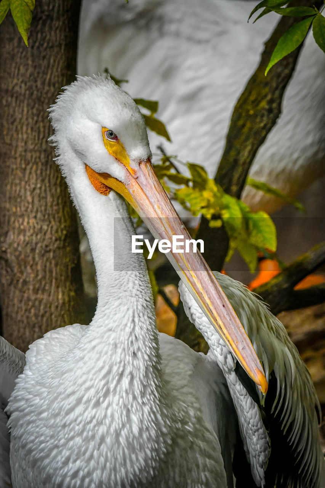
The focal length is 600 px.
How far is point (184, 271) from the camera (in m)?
0.636
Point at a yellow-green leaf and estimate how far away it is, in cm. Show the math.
Location: (290, 41)
Edges: (265, 73), (312, 16)
Size in the image = √((312 - 265)² + (73 - 16)²) = 74 px
Physical size ≈ 8.5 cm
Depth = focal length × physical size / size in the image = 600 × 8.5 / 74 = 68.9 cm
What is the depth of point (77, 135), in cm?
65.3
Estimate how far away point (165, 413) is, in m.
0.631
